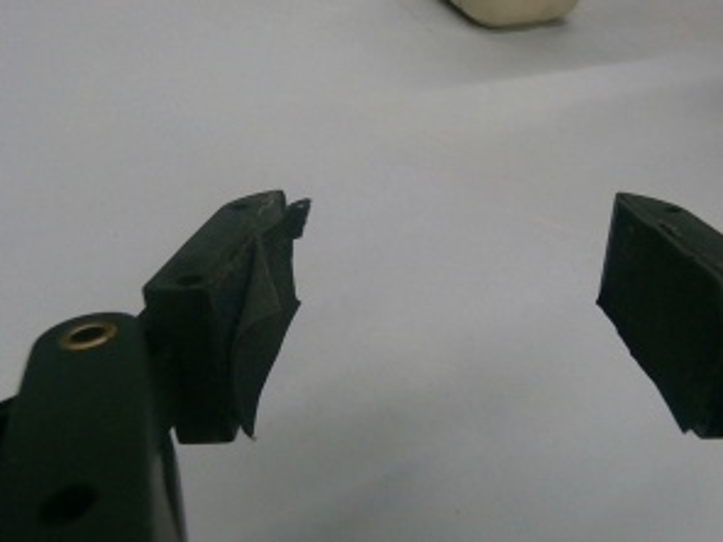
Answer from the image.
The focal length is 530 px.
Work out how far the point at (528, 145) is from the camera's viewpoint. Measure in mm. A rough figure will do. 234
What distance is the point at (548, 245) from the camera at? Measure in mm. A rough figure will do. 193
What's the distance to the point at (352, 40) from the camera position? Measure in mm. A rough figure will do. 285
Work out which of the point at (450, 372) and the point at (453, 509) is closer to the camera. point at (453, 509)
